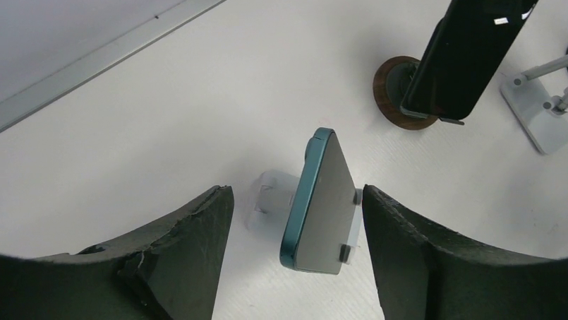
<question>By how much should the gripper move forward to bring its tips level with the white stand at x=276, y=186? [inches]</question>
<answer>3.5</answer>
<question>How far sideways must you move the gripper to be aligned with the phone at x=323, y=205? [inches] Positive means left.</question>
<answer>-0.6</answer>
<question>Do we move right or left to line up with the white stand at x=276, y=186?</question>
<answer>left</answer>
